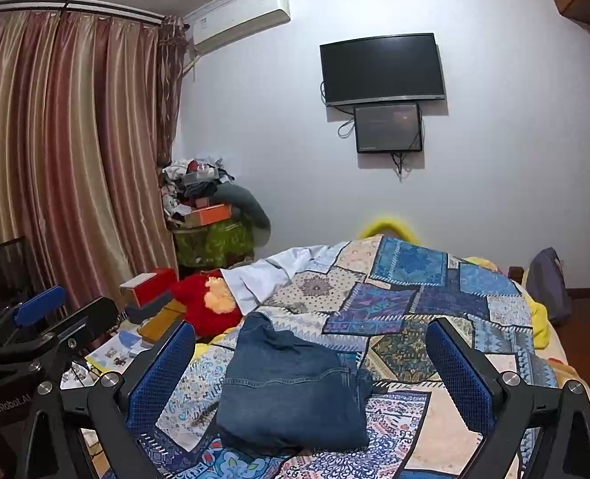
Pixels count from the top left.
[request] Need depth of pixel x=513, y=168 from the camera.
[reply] Somewhere near 1225 millimeters.
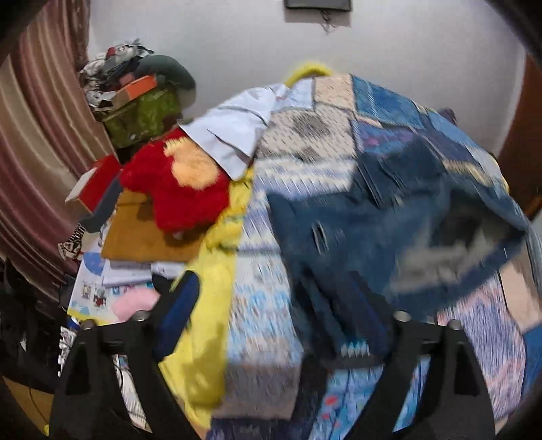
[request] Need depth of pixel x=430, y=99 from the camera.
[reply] Somewhere near 1081 millimeters.
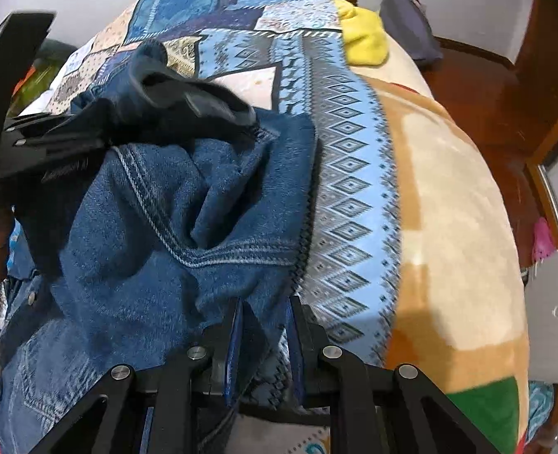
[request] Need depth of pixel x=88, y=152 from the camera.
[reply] Somewhere near 105 millimeters.
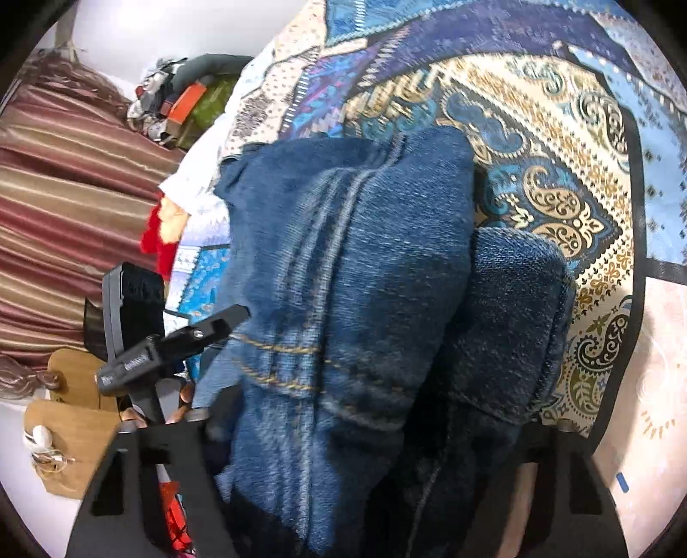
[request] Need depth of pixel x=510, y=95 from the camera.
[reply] Somewhere near 76 millimeters.
